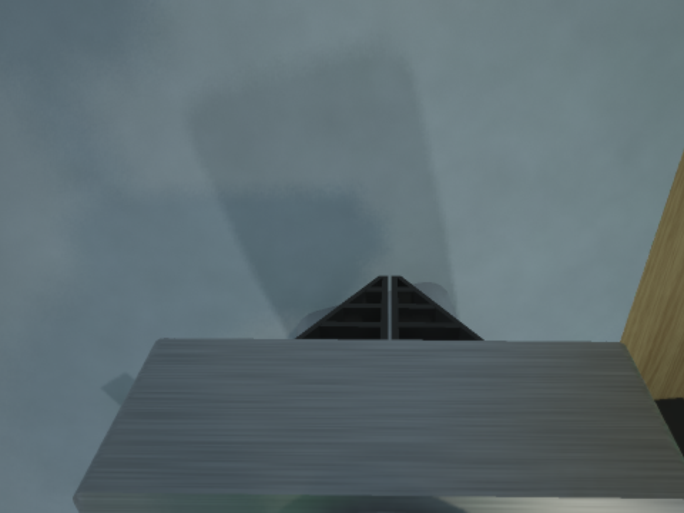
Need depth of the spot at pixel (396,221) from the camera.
33.1 cm.
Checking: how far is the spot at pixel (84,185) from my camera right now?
30.9 cm.
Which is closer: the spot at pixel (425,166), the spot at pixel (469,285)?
The spot at pixel (425,166).
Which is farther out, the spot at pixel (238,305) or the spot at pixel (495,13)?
The spot at pixel (238,305).
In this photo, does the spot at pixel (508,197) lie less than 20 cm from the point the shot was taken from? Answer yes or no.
No.
